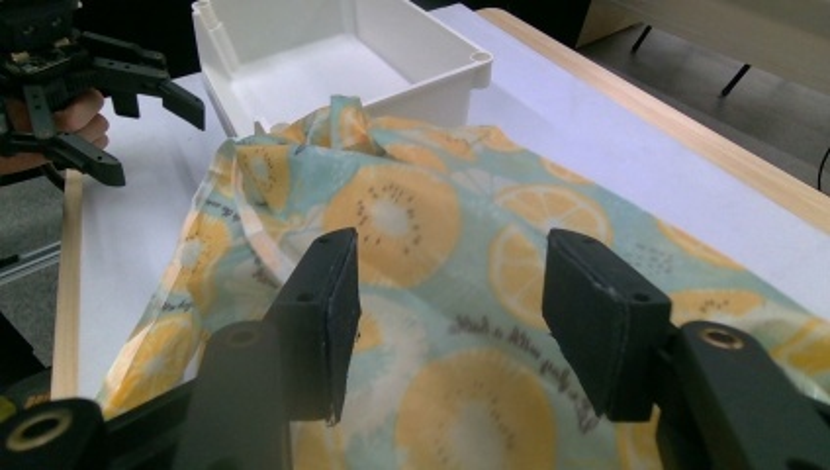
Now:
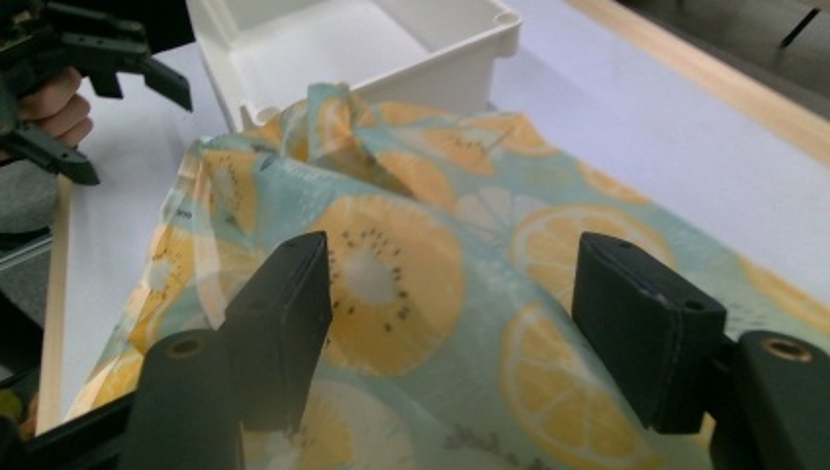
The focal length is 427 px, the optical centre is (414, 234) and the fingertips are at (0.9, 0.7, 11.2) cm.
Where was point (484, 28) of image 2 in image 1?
[462, 64]
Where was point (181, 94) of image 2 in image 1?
[195, 115]
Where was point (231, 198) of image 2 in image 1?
[265, 182]
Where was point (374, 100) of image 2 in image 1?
[374, 115]
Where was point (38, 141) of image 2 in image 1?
[76, 145]
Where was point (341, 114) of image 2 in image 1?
[357, 118]
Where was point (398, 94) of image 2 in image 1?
[389, 115]
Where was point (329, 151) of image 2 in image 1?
[348, 145]
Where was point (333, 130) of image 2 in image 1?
[352, 129]
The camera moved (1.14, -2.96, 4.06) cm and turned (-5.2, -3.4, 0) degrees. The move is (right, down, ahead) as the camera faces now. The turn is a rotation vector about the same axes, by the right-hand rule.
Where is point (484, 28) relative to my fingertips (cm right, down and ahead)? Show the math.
Match in image 1: (462, 64)
Lens distortion: small
With the camera's turn undone = (462, 64) rotated by (5.2, 3.4, 0) degrees = (490, 16)
Parallax in y = 16 - 28 = -12 px
Pixels from centre = 16 - 234 = -218 px
Depth = (focal length · move down - pixels from centre · move ahead) / parallax = (427 · (-2.96) - (-218) · 4.06) / (-12) = (-1263.92 - (-885.08)) / (-12) = -378.84 / (-12) = 31.6 cm
Right of the camera ≈ 5.3 cm
Down from the camera ≈ -15.4 cm
From the fingertips = (right, down, depth) - fingertips = (5.3, -15.4, 31.6) - (0.9, 0.7, 11.2) = (4.4, -16.1, 20.4) cm
Would closing now pinch that exact spot? no
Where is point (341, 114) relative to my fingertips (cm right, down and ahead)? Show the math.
Match in image 1: (357, 118)
Lens distortion: small
With the camera's turn undone = (357, 118) rotated by (5.2, 3.4, 0) degrees = (381, 76)
Parallax in x = 381 - 341 = 40 px
Pixels from centre = 381 - 414 = -33 px
Depth = (focal length · move right - pixels from centre · move ahead) / parallax = (427 · 1.14 - (-33) · 4.06) / 40 = (486.78 - (-133.98)) / 40 = 620.76 / 40 = 15.5 cm
Right of the camera = (x - centre x) · depth / focal length = (341 - 414) · 15.5 / 427 = -2.6 cm
Down from the camera = (y - centre y) · depth / focal length = (114 - 234) · 15.5 / 427 = -4.4 cm
From the fingertips = (right, down, depth) - fingertips = (-2.6, -4.4, 15.5) - (0.9, 0.7, 11.2) = (-3.5, -5.1, 4.3) cm
Would closing now pinch that exact spot? no
